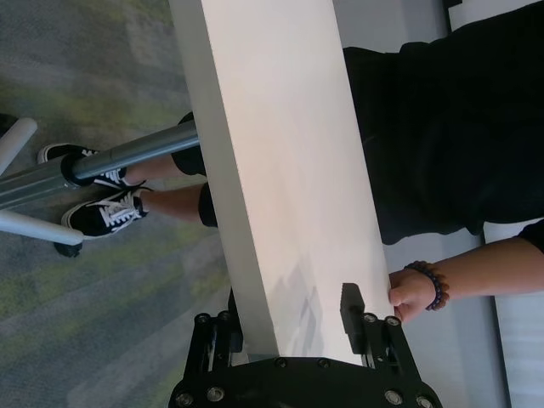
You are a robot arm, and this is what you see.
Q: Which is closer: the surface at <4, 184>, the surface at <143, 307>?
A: The surface at <4, 184>
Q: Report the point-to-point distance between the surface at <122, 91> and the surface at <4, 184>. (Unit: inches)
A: 28.1 inches
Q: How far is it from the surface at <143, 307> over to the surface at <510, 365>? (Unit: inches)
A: 51.5 inches
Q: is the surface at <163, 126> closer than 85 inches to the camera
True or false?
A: True
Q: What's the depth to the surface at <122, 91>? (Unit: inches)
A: 44.5 inches
